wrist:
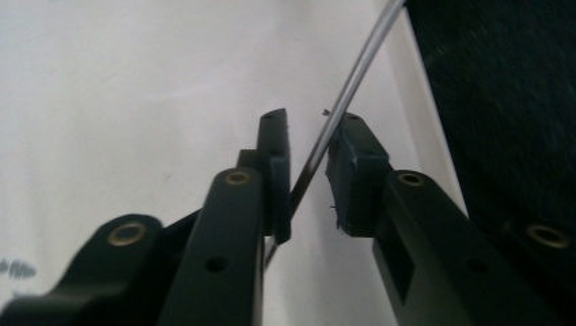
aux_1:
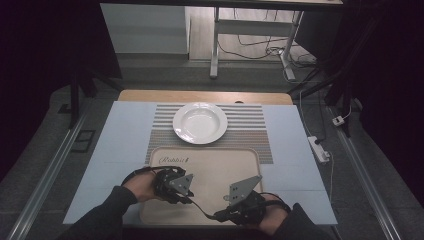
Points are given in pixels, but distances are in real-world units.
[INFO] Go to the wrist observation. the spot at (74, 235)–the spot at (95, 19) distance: 12 cm
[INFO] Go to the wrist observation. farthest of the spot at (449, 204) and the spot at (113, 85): the spot at (113, 85)
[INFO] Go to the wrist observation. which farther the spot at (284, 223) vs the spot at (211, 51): the spot at (211, 51)
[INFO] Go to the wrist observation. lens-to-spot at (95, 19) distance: 16 cm
